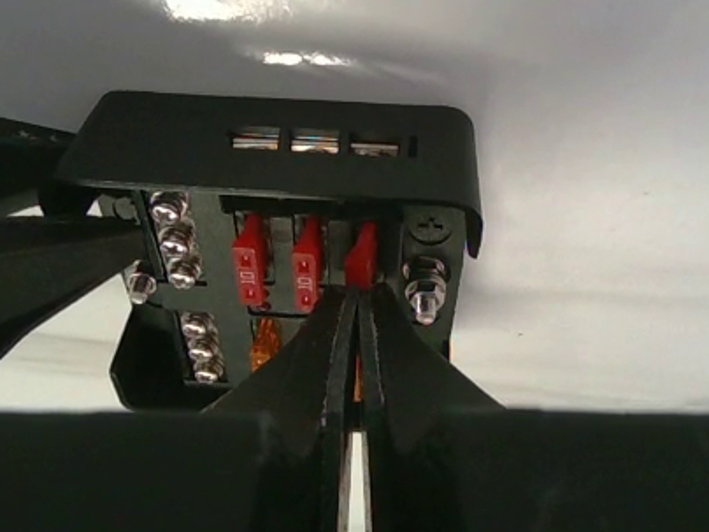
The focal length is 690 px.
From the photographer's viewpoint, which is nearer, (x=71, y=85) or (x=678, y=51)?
(x=678, y=51)

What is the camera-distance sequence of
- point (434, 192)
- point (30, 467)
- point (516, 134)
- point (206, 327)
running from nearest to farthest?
1. point (30, 467)
2. point (434, 192)
3. point (516, 134)
4. point (206, 327)

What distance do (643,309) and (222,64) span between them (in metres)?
0.131

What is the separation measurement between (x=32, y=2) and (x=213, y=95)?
0.041 metres

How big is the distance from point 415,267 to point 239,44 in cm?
6.5

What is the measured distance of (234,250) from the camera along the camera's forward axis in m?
0.149

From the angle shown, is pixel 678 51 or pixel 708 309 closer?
pixel 678 51

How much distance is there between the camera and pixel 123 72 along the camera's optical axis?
15.1cm

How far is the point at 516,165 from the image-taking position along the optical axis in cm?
15.9

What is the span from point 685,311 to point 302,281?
111 millimetres

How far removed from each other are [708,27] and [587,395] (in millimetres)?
132

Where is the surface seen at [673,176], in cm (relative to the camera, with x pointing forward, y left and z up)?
(15.7, -7.4, 2.1)

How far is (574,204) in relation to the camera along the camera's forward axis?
0.167m

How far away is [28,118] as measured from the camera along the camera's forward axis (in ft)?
0.537

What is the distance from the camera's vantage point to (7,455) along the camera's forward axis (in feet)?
0.109

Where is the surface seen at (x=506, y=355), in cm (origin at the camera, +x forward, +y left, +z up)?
(21.4, -4.7, -2.7)

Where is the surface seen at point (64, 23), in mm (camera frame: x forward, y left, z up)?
(143, 62, 51)

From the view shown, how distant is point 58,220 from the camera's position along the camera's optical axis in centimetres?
13.8

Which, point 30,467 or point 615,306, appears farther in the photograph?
point 615,306

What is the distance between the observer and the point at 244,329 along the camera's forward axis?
0.172 metres

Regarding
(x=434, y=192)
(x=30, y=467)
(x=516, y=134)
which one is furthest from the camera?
(x=516, y=134)

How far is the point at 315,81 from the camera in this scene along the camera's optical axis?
0.484 ft

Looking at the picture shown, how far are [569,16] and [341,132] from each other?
51mm
